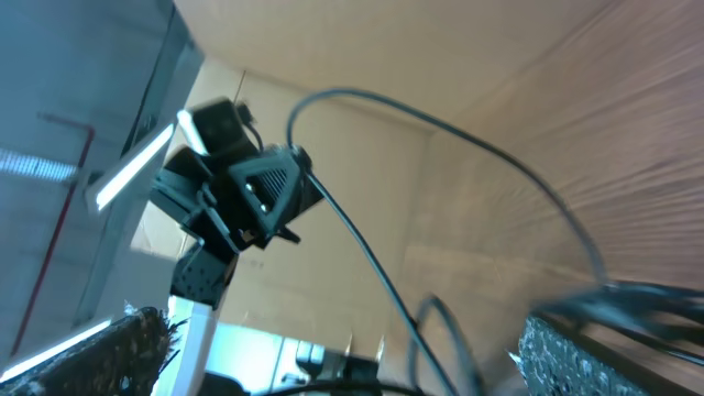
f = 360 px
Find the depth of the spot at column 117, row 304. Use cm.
341.0 cm
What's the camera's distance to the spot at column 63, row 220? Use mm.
3047 mm
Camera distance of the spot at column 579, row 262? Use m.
0.437 m
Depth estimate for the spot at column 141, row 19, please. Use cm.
347.2 cm
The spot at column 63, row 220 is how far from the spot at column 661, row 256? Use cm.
387.0 cm
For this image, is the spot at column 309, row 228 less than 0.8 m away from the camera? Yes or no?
no
